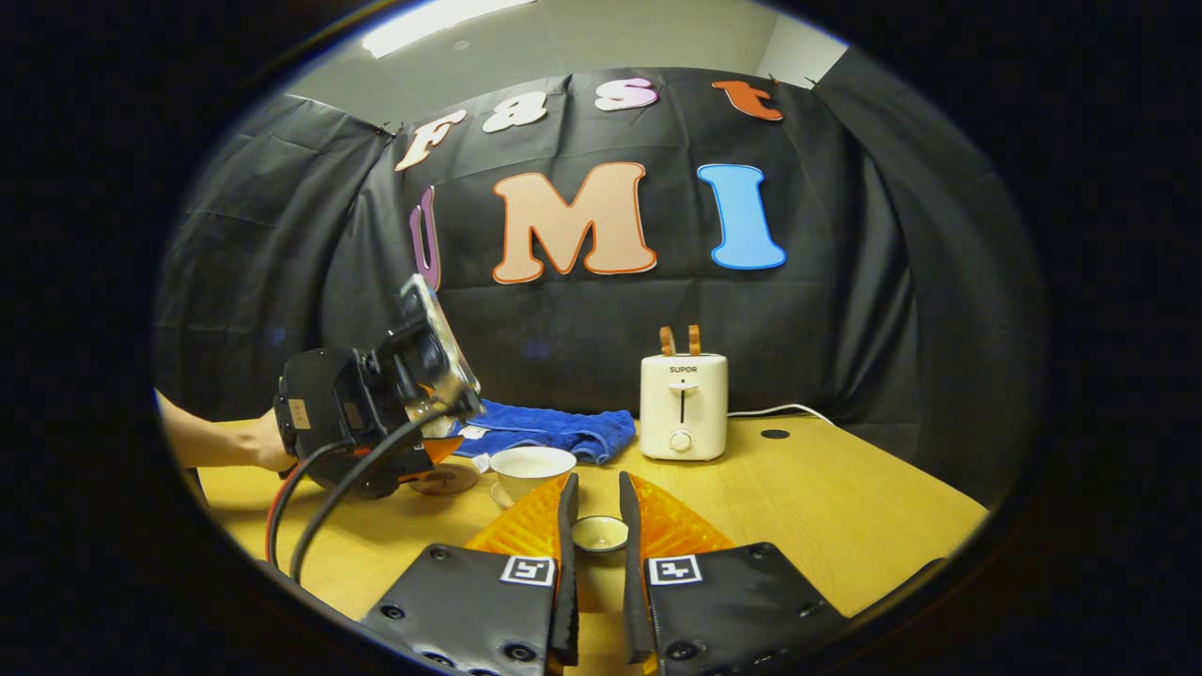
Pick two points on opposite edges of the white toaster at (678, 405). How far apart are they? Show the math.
True span ≈ 12.8 cm
Edge pixels: (639, 405), (727, 407)
Apparent span = √((727 − 639)² + (407 − 405)²) = 88 px
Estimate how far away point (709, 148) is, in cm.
56.2
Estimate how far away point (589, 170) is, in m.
0.630
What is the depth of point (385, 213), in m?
0.814
